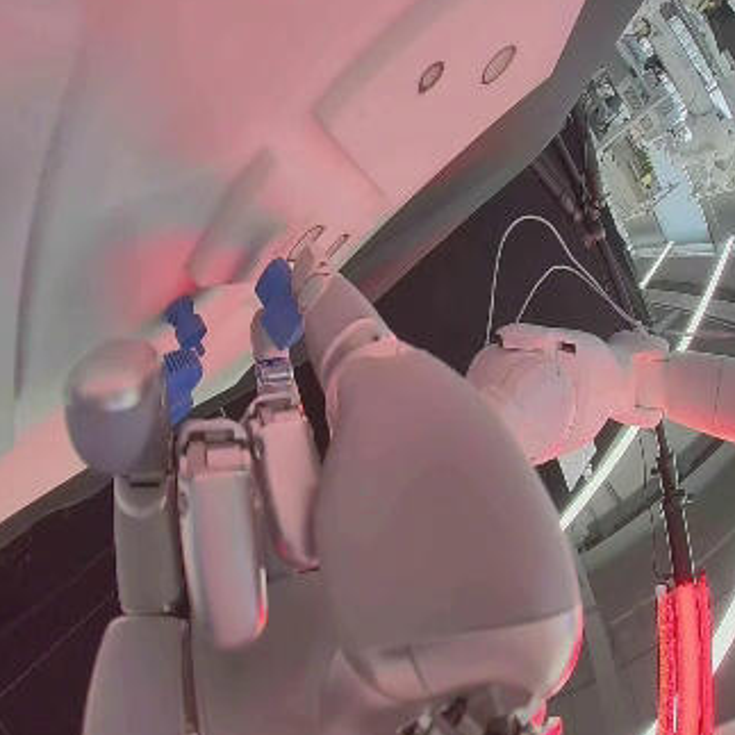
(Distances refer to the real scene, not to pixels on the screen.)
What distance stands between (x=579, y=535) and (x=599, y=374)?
297.0 cm

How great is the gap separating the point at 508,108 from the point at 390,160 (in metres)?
0.121

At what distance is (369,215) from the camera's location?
7.41 inches

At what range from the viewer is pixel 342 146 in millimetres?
105

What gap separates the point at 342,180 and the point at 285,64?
0.070 m

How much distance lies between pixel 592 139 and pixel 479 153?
1.594 feet

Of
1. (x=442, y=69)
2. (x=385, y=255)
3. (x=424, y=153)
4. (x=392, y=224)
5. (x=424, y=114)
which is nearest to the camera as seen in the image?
(x=442, y=69)

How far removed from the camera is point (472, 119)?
16.1 cm

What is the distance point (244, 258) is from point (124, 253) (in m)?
0.052

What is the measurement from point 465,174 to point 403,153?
6.82 inches

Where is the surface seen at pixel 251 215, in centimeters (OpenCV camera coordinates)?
(-4.2, -4.5, 10.2)

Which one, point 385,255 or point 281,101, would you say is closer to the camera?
point 281,101

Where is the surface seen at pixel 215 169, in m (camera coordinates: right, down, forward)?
(-0.045, -0.048, 0.077)

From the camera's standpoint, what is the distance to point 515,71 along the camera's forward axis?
0.436ft

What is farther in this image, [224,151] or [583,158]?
[583,158]

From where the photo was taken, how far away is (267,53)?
0.058 m

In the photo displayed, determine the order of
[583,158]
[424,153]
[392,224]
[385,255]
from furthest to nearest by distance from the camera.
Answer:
[583,158], [385,255], [392,224], [424,153]

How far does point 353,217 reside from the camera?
0.568ft

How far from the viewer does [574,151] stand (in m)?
0.542

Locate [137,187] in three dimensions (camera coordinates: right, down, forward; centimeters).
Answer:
(-5.8, -3.8, 6.0)

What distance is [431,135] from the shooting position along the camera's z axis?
0.147 m

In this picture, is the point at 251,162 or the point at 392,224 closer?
the point at 251,162

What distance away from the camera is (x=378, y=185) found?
15.7 cm
